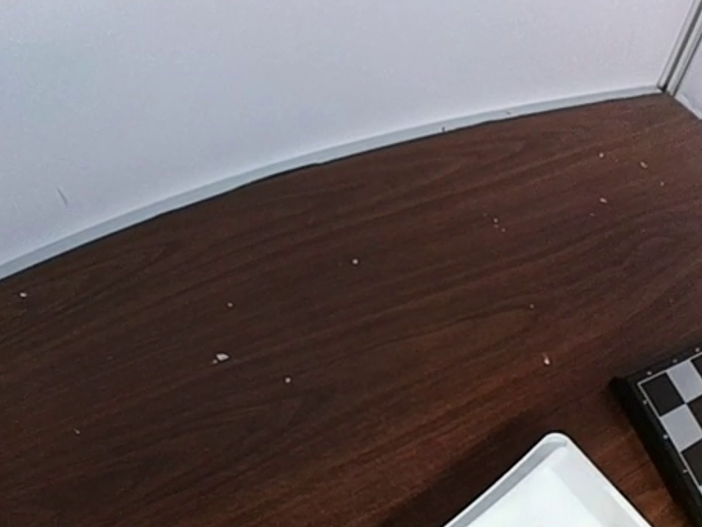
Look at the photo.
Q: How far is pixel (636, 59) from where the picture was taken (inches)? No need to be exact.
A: Pixel (636, 59) has a depth from the camera of 26 inches.
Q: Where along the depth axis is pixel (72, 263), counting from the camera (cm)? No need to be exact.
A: From where the picture was taken, pixel (72, 263) is about 44 centimeters away.
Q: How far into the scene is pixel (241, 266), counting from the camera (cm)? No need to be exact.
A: Measured from the camera, pixel (241, 266) is 44 centimeters away.
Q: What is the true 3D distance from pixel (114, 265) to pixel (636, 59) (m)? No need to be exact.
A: The distance of pixel (114, 265) from pixel (636, 59) is about 0.74 meters.
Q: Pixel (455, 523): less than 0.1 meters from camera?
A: no
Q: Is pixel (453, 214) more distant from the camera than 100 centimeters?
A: no
